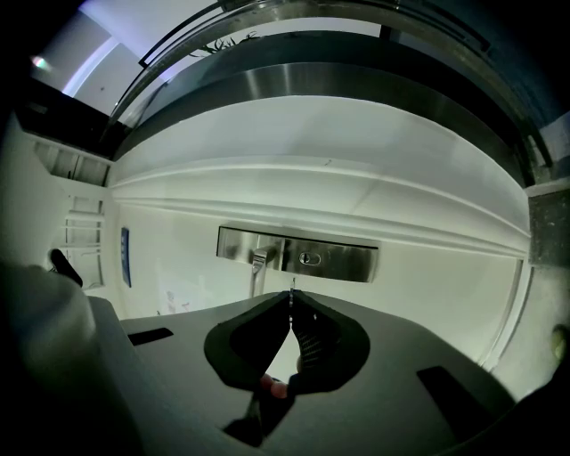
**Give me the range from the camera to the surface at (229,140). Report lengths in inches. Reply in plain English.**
The surface at (229,140) has a depth from the camera of 9.7 inches.

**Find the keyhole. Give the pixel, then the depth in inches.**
(308,259), 9.3 inches

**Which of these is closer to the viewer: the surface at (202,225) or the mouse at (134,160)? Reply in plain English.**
I can't spot any mouse.

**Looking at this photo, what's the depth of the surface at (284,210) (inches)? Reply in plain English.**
The surface at (284,210) has a depth from the camera of 8.7 inches.

